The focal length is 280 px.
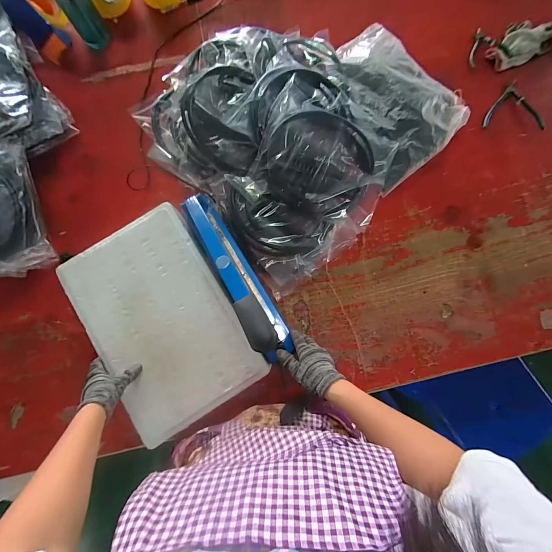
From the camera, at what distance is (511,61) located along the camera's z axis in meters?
0.694

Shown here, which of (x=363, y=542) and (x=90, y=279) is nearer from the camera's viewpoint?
(x=363, y=542)

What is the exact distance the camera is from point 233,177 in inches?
24.86

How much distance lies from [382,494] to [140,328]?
503mm

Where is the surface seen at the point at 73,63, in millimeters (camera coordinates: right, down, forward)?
(-527, -554, 735)

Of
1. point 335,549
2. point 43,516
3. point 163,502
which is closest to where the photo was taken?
point 335,549

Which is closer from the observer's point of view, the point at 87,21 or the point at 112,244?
the point at 112,244

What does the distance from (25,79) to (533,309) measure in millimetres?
1258

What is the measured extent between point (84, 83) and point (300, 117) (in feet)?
1.876

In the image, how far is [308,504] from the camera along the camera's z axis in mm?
239

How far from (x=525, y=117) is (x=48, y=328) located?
1.219 meters

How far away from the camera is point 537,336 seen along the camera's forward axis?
617 millimetres

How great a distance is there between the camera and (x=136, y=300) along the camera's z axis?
58.5 centimetres

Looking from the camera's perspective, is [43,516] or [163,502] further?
[43,516]

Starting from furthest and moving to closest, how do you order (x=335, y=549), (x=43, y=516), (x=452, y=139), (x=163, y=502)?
(x=452, y=139) → (x=43, y=516) → (x=163, y=502) → (x=335, y=549)

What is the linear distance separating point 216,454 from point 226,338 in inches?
8.49

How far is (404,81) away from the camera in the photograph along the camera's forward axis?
640mm

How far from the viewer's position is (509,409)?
30.97 inches

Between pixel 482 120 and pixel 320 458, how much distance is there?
0.826m

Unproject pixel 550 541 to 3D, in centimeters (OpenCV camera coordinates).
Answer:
(20.9, 20.2, 21.6)

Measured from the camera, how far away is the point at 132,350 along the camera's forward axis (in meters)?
0.572

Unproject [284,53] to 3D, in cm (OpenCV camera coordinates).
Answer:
(1.8, -51.1, 64.8)

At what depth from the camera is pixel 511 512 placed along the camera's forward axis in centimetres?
24.8
